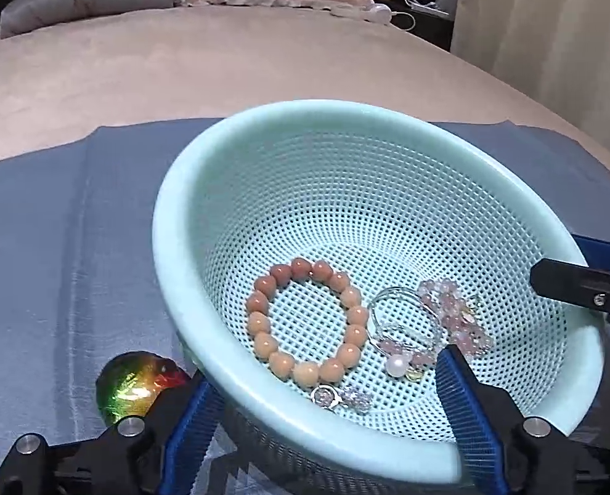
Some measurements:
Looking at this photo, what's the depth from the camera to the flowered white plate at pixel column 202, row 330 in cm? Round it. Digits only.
Flowered white plate not visible
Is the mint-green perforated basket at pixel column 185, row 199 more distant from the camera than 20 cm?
No
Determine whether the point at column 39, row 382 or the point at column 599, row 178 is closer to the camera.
point at column 39, row 382
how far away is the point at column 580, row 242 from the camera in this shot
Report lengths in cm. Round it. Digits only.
19
